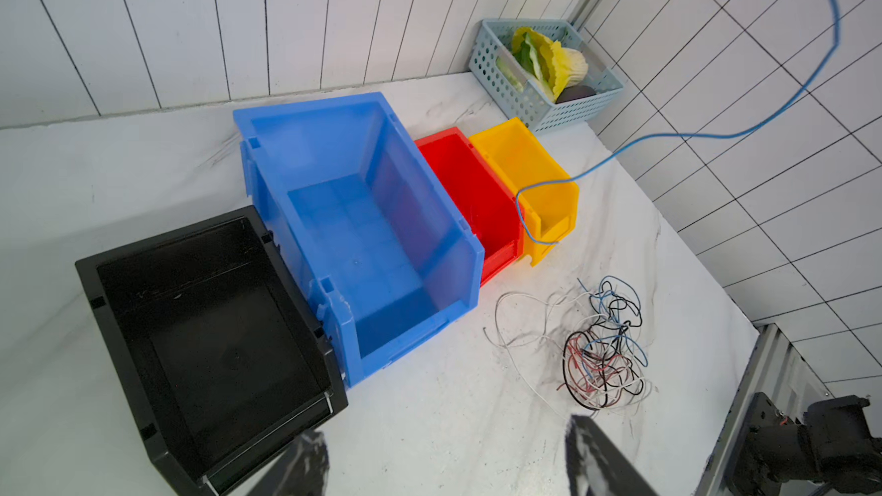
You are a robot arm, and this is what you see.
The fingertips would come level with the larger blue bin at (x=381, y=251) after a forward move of 29.7 cm.
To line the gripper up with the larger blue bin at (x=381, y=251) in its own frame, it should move 5.3 cm left and 9.6 cm down.
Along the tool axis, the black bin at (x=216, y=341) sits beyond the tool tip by 17.2 cm.
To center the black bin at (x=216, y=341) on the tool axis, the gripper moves 18.9 cm left and 11.6 cm down.
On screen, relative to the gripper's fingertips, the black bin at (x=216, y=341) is higher.
